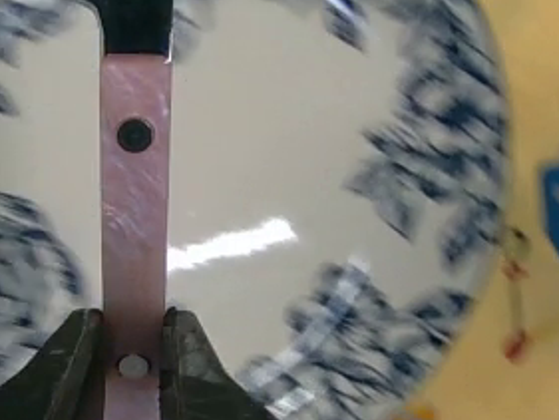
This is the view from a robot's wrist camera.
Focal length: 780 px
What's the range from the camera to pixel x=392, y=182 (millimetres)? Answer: 273 millimetres
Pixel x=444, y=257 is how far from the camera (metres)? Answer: 0.284 metres
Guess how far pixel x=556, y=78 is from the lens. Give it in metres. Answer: 0.293 metres
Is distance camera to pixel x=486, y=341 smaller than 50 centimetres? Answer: yes
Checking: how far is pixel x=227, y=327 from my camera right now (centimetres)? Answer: 26.5 centimetres
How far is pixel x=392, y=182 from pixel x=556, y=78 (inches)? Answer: 2.8 inches
